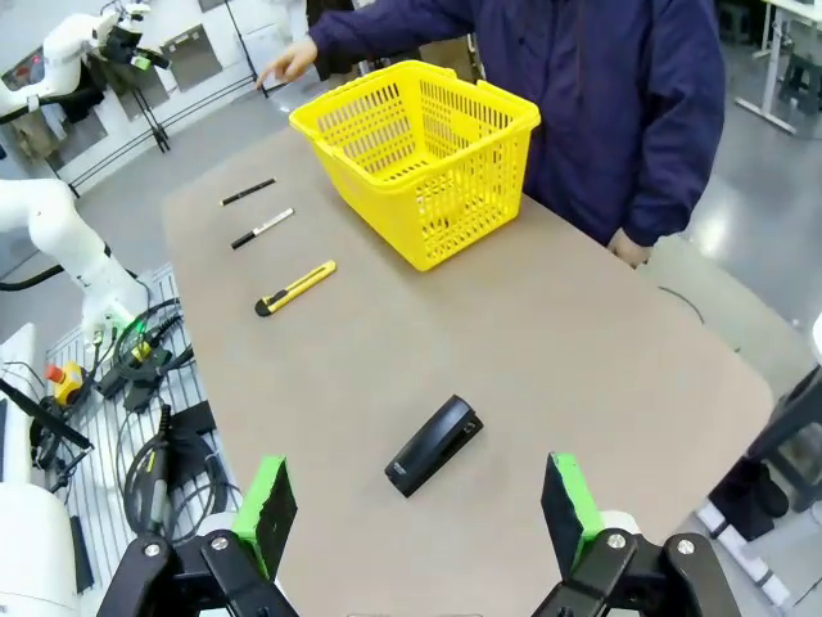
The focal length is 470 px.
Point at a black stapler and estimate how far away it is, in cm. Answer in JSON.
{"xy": [452, 427], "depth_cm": 47.0}
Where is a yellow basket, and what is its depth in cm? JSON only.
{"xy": [420, 147], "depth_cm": 85.9}
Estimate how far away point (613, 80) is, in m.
0.562
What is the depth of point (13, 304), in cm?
280.2
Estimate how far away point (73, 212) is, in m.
0.780
